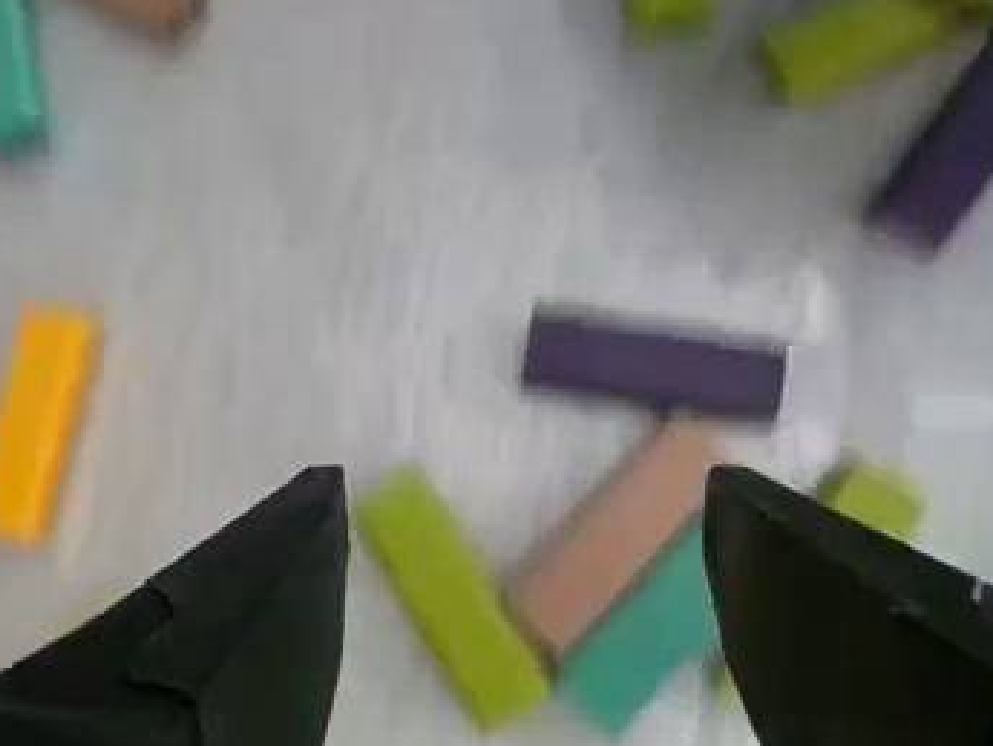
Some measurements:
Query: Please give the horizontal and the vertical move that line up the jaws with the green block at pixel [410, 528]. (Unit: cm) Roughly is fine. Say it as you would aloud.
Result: One centimetre to the left, then nine centimetres down
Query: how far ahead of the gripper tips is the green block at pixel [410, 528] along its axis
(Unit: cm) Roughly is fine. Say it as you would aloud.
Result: Fifteen centimetres
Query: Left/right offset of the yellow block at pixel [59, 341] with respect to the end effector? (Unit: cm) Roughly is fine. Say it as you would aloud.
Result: Thirteen centimetres to the left
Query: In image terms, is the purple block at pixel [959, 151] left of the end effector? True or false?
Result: False
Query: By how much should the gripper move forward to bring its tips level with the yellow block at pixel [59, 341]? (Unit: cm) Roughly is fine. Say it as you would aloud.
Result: Nineteen centimetres
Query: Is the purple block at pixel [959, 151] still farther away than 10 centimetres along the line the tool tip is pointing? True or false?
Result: True
